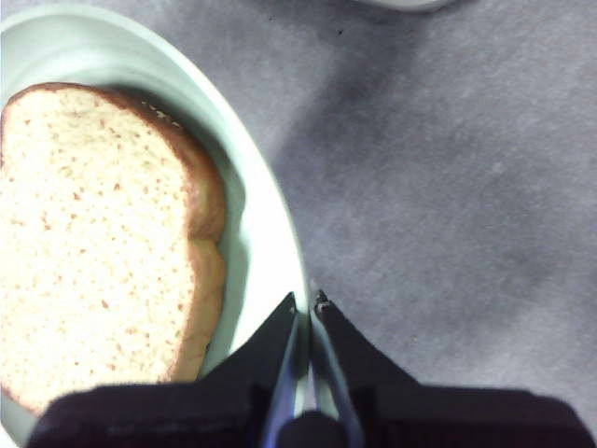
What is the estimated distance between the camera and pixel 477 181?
0.254 meters

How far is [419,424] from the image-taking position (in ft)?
0.176

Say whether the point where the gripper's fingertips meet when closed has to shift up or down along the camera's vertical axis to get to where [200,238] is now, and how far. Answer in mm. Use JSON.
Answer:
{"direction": "up", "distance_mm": 20}

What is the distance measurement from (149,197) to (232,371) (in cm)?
9.3

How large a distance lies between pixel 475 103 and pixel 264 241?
7.08 inches

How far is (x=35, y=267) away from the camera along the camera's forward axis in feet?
0.571

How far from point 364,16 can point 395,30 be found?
2.9cm

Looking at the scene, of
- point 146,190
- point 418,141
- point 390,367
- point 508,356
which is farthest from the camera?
point 418,141

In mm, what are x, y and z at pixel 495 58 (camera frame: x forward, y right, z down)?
(262, 118, -102)

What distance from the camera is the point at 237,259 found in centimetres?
16.8

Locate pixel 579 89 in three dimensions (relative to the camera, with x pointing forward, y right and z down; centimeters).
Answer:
(24.0, 15.6, -7.6)

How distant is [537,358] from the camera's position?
8.92 inches

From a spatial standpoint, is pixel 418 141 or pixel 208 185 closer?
pixel 208 185

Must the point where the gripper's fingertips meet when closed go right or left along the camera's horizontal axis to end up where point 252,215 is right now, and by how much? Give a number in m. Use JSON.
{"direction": "left", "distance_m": 0.020}

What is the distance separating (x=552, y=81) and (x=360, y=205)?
134 millimetres

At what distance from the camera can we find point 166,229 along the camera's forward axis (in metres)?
0.155

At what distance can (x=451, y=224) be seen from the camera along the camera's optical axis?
0.256 meters

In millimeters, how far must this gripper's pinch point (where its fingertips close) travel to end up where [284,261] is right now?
21

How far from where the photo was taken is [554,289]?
0.749 ft

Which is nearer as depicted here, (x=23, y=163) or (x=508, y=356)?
(x=23, y=163)

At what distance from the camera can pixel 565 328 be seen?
223mm

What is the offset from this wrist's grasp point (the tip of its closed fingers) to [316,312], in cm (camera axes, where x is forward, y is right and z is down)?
(-2.0, 0.3, -0.2)

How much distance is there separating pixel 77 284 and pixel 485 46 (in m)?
0.264

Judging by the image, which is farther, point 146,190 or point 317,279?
point 317,279

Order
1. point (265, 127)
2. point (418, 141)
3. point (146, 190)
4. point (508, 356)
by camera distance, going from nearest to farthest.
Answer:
1. point (146, 190)
2. point (508, 356)
3. point (418, 141)
4. point (265, 127)

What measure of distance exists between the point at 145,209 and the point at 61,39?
70mm

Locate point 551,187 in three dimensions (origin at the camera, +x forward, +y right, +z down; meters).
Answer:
(0.237, 0.138, -0.020)
